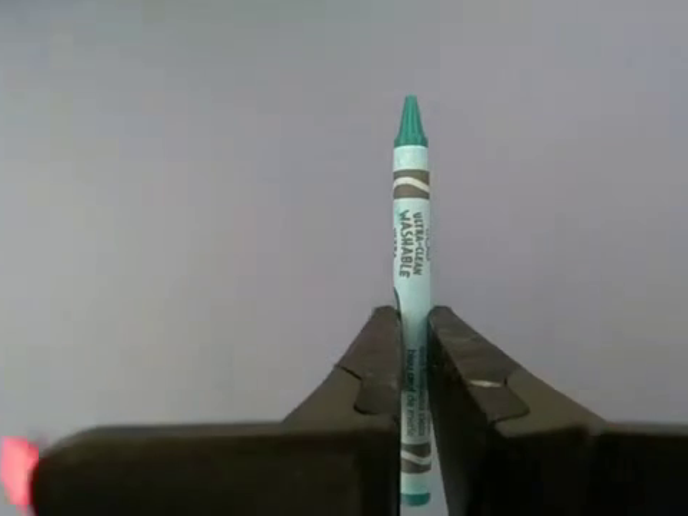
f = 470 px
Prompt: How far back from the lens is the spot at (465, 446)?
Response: Approximately 7.2 centimeters

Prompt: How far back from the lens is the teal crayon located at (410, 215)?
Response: Approximately 10.5 centimeters

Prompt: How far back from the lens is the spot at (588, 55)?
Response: Approximately 14.5 centimeters

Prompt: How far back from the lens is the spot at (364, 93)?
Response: Approximately 16.8 centimeters

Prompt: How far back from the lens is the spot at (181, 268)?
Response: Approximately 17.4 centimeters

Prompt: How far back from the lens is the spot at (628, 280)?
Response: Approximately 12.4 centimeters

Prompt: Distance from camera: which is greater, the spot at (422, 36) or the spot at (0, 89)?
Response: The spot at (0, 89)

